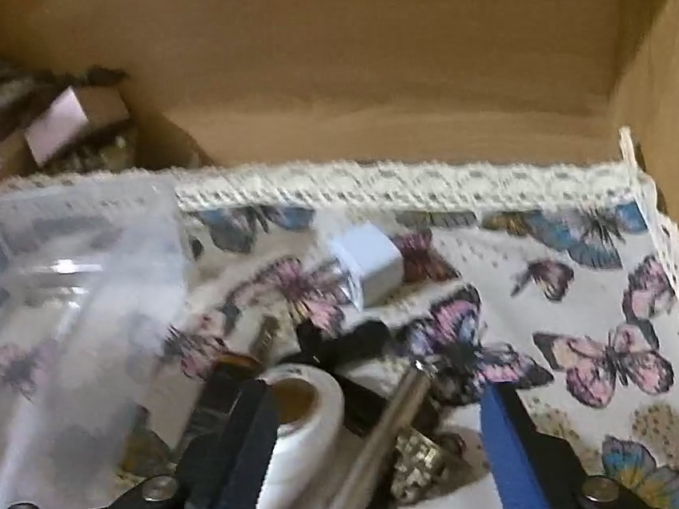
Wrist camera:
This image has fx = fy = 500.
Q1. The container at pixel (14,337) is fixed in place; which horizontal direction should the white charger plug be shifted to reach it?
A1. left

Q2. Would the robot find the white charger plug narrow enough for its fingers, which open to 20 mm? Yes or no?
A2. no

Q3. In image coordinates, must the white charger plug move up or down to reach the silver tube?
A3. down

